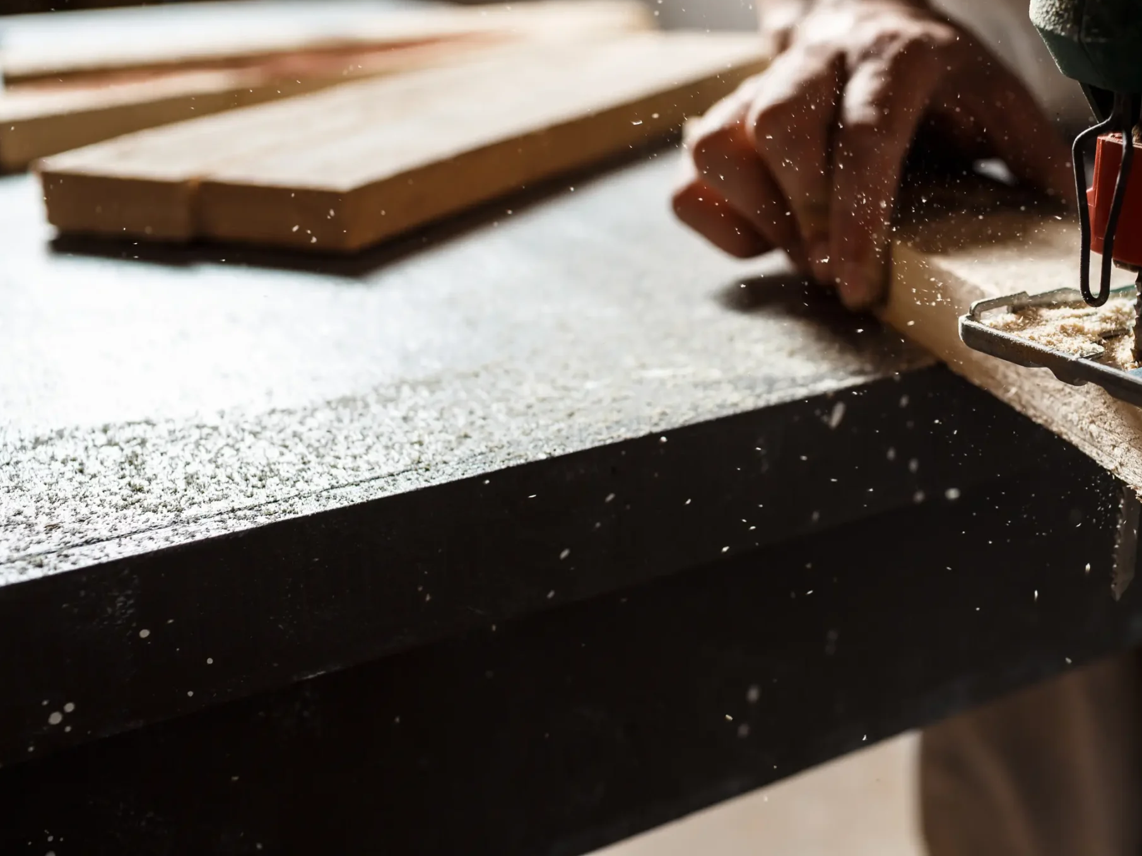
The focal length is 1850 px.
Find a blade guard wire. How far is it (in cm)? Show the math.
Position in the image: (1115, 209)
Endpoints: (1090, 304), (1115, 94)
Size in pixels = sqrt((1115 - 1090)^2 + (304 - 94)^2) = 211 px
True size ≈ 6.5 cm
Depth = focal length * true size / size in pixels = 1850 * 6.5 / 211 = 57.0 cm
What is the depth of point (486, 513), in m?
0.650
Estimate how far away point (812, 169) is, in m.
0.755
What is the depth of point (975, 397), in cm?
72.3
